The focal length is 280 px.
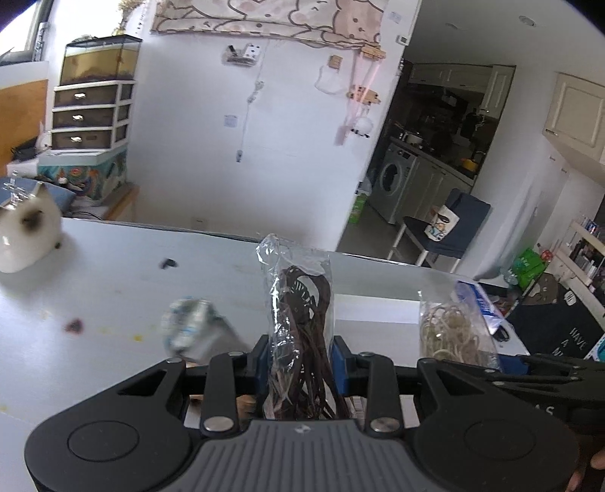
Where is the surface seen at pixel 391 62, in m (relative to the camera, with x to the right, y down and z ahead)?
(0.411, -0.980, 0.967)

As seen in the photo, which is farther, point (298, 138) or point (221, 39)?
point (298, 138)

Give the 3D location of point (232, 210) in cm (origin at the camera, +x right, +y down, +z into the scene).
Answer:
(-34.5, -32.9, 136.6)

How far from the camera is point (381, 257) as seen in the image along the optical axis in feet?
7.694

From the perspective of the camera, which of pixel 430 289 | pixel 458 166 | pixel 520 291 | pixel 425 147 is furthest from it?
pixel 425 147

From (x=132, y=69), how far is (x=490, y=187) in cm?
226.7

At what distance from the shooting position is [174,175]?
1196 mm

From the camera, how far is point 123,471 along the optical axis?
3.8 centimetres

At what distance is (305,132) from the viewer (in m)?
1.171

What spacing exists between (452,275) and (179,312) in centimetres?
69.2

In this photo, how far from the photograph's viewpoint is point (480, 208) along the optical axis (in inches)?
62.05

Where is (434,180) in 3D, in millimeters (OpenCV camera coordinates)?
(1221, -884, 2285)

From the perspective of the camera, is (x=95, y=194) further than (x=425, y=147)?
No

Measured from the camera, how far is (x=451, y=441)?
4.9cm

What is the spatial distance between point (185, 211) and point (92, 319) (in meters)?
1.118

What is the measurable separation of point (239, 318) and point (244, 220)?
3.542ft

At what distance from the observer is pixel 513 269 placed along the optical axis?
1664 millimetres

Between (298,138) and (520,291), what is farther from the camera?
(520,291)

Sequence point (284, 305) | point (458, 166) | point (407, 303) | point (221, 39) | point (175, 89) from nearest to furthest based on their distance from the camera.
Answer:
point (284, 305) → point (407, 303) → point (221, 39) → point (175, 89) → point (458, 166)

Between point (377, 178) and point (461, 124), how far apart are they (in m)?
1.264

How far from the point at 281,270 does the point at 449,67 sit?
3205 millimetres

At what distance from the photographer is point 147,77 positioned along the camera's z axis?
2.847 feet

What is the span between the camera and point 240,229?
1440 mm
